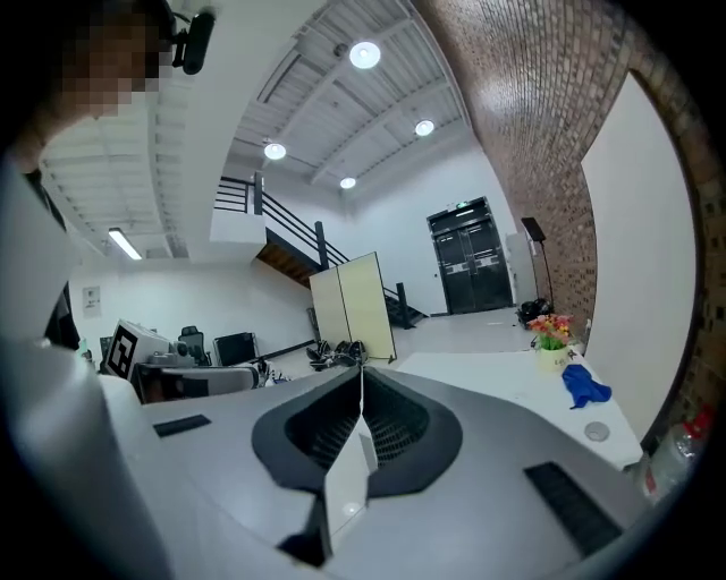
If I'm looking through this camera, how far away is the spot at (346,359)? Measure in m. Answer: Roughly 2.568 m
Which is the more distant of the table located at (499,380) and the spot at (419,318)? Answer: The spot at (419,318)
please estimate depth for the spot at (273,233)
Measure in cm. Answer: Roughly 347.2 cm
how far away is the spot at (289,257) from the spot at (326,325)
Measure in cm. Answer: Roughly 187.8 cm
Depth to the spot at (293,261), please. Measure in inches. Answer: Roughly 160.2 in
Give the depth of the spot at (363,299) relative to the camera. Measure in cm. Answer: Roughly 298.1 cm
